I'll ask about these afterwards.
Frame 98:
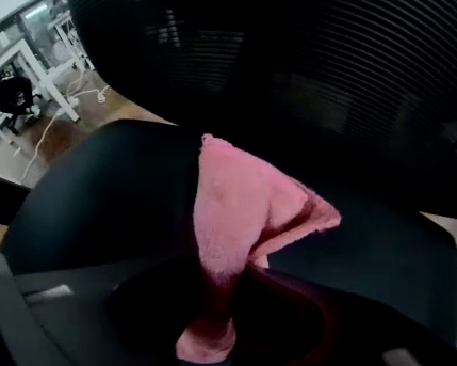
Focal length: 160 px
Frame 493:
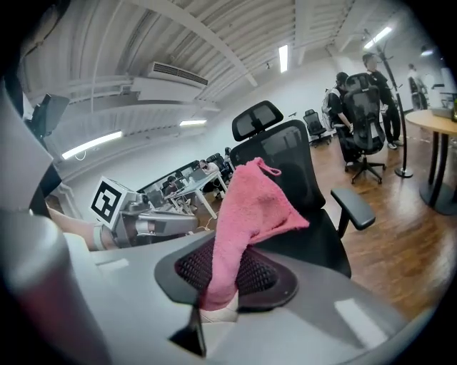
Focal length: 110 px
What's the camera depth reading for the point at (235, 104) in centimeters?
From the viewpoint of this photo, the point at (235, 104) is 320.3 cm away.

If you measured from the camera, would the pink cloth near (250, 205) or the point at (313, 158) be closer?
Of the pink cloth near (250, 205) and the point at (313, 158), the camera is closer to the pink cloth near (250, 205).

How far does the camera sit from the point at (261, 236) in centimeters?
In this image, the depth of the point at (261, 236) is roughly 8.4 cm.

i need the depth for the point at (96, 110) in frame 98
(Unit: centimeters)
Measured from the camera, the point at (96, 110) in frame 98 is 93.5 cm away.

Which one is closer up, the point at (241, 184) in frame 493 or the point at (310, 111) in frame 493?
Comparing the point at (241, 184) in frame 493 with the point at (310, 111) in frame 493, the nearer to the camera is the point at (241, 184) in frame 493.

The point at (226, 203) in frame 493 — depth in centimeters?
The camera depth at the point at (226, 203) in frame 493 is 9.6 cm.

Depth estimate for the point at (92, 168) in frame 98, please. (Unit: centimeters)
From the lens, the point at (92, 168) in frame 98 is about 13.0 cm away.

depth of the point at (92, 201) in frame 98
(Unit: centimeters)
Relative to the camera, the point at (92, 201) in frame 98 sits at a depth of 11.7 cm.

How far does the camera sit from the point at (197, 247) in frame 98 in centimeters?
The camera sees the point at (197, 247) in frame 98 at a depth of 9.9 cm.

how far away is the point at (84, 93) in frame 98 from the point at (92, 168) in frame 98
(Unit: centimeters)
The straight-line distance between the point at (92, 168) in frame 98 and the point at (84, 93) in frame 98 is 174.3 cm.

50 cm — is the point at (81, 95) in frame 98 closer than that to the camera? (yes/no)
no

